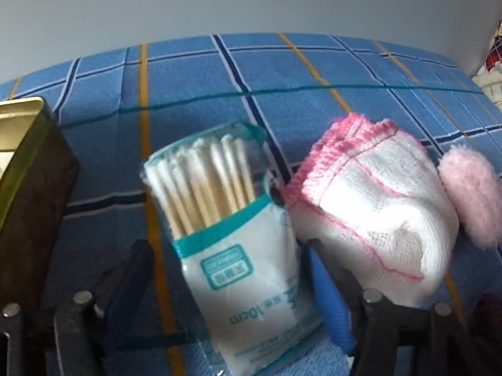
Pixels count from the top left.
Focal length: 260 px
1. Am I right that the cotton swab packet is wider than 100 millimetres? True or false?
false
2. Which object lies further away from the lens, the blue checked sheet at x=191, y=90 or the gold tin?
the blue checked sheet
